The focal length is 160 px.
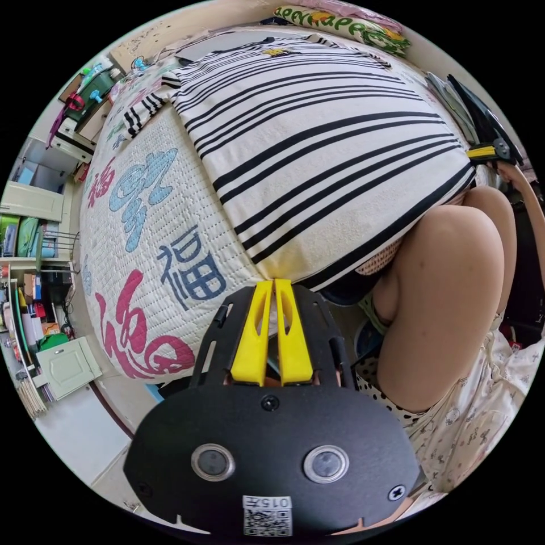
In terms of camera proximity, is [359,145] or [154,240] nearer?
[359,145]

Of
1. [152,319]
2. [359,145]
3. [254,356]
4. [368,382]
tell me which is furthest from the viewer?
[368,382]

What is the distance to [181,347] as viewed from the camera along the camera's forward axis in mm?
190

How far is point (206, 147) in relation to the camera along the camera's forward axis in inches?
6.41

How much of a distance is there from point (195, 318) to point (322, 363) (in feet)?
0.577

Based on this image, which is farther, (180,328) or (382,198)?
(180,328)

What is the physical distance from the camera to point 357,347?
704 mm

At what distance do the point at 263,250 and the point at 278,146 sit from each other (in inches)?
5.15

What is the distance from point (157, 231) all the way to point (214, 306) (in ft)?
0.443

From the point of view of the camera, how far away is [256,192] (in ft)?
0.529

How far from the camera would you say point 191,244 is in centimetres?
17.8

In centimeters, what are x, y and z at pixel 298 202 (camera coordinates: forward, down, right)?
(15.6, -7.9, 2.5)

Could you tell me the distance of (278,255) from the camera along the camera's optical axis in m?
0.171

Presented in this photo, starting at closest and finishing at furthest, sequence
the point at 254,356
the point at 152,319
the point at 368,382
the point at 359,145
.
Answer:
the point at 254,356 → the point at 359,145 → the point at 152,319 → the point at 368,382

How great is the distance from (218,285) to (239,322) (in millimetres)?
109

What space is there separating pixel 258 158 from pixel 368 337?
2.512 feet

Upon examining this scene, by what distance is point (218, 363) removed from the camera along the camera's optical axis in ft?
0.208

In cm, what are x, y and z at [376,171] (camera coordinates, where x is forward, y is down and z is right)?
(14.4, -12.9, 12.3)

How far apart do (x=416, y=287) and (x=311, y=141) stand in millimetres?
222

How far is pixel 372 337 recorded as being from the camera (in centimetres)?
58.5

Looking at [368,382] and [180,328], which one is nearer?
[180,328]

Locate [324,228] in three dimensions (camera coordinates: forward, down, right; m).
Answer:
(0.157, -0.051, 0.052)

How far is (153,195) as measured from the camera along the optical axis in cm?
18.1
